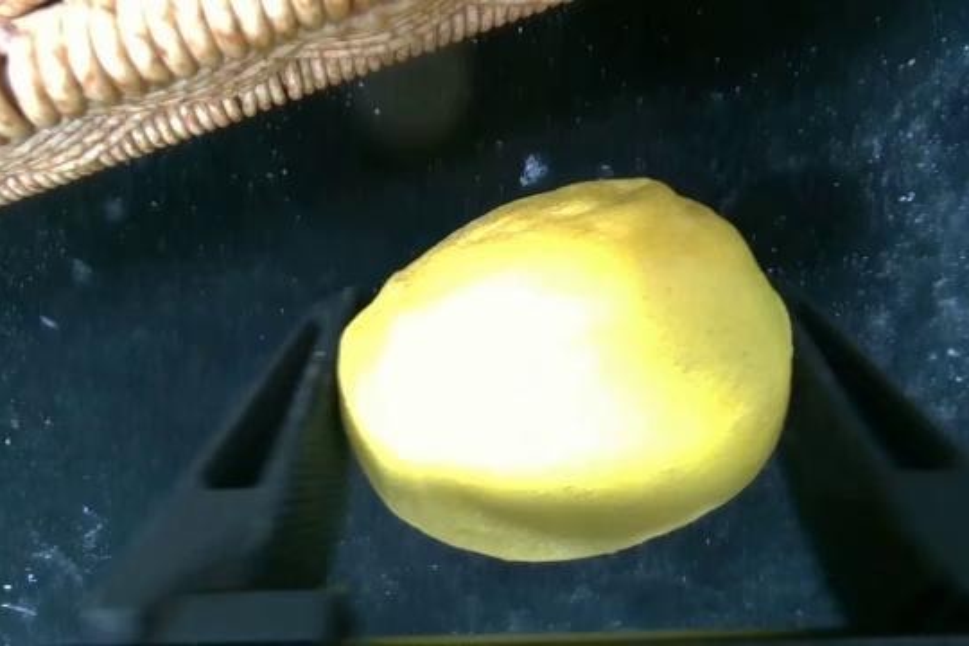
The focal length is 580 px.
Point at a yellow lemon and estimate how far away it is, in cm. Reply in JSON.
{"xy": [567, 356], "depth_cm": 7.6}
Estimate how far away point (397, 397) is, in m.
0.083
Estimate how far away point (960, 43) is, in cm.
11.7
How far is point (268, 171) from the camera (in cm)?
12.2
